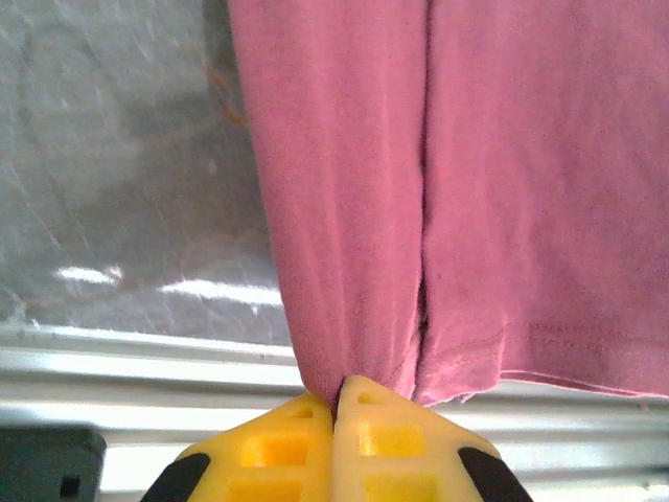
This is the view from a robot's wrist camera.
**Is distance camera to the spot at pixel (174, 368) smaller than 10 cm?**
no

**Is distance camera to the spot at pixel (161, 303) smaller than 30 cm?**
yes

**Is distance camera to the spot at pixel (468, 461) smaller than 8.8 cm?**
yes

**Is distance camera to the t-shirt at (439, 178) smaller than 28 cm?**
yes

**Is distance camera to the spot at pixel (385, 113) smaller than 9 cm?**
no

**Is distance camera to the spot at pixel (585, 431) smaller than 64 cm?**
yes

